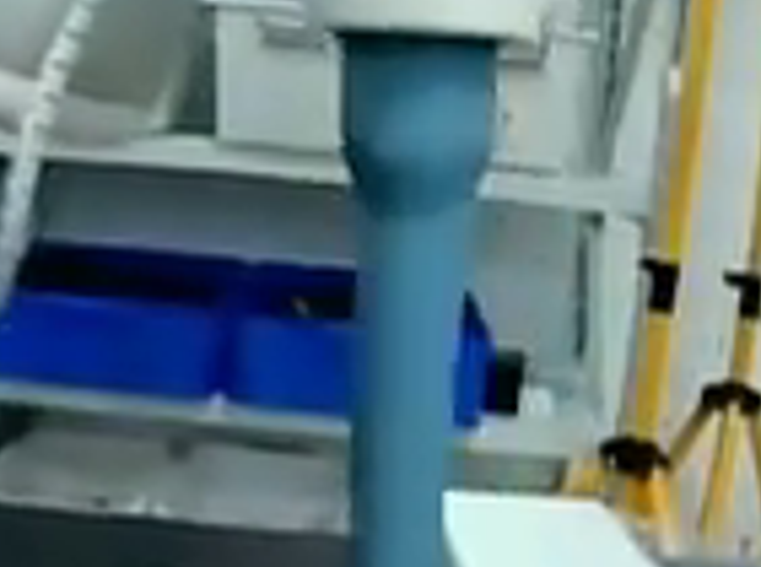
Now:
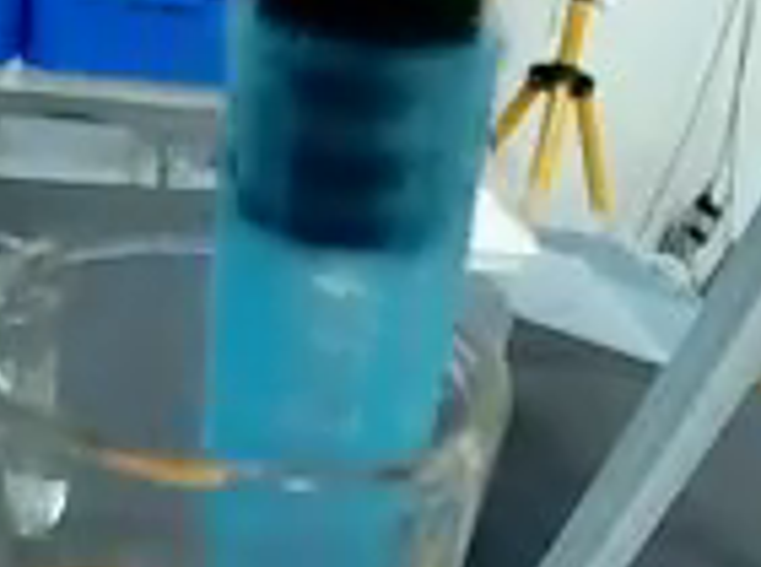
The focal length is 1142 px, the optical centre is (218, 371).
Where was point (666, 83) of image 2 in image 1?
out of view
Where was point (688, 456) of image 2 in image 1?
out of view
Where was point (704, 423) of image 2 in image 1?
out of view
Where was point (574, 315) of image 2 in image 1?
out of view
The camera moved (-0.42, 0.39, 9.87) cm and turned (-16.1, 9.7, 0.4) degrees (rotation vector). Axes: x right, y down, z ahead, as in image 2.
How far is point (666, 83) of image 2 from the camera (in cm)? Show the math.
Same point in image 1: out of view, so can't triangulate
Depth ≈ 233.4 cm
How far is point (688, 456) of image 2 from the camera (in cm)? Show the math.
Same point in image 1: out of view, so can't triangulate
Depth ≈ 27.3 cm
